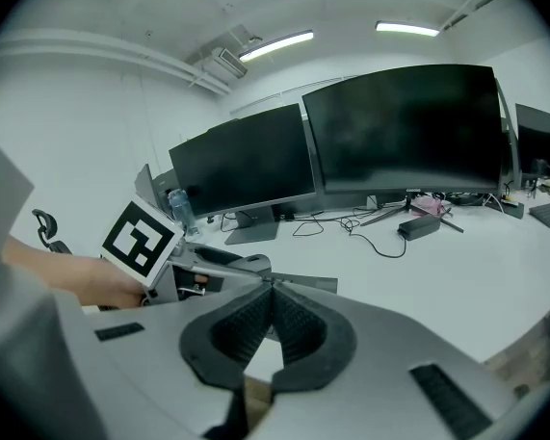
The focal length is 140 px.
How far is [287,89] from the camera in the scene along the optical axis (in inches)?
84.98

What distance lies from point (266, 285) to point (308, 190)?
1.448ft

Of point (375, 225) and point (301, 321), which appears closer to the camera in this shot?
point (301, 321)

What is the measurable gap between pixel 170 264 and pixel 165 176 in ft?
4.164

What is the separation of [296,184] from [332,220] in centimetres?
19.8

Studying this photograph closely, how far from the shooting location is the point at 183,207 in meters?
0.506

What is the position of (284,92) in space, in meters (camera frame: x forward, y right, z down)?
(2.208, 0.188, -2.414)

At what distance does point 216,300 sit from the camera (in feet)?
0.250

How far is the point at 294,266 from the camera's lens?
0.363m

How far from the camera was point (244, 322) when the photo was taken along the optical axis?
7.5 cm

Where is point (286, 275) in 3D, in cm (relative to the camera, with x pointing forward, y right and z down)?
(29.7, 2.4, 11.9)

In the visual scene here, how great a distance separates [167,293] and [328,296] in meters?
0.146

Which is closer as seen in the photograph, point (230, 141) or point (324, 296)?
point (324, 296)

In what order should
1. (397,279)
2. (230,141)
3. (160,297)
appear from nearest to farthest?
(160,297) → (397,279) → (230,141)

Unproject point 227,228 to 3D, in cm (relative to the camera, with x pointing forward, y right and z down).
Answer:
(70.7, -23.6, 4.4)

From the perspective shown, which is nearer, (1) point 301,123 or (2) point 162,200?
(1) point 301,123

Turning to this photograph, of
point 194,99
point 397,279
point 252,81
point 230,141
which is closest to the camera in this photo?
point 397,279

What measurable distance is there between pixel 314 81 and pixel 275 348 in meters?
3.341

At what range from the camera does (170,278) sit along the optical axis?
0.386 feet

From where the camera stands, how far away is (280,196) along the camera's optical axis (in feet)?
1.701

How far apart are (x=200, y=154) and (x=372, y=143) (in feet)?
1.921

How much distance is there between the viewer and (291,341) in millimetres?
81

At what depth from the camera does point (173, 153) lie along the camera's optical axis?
491 mm
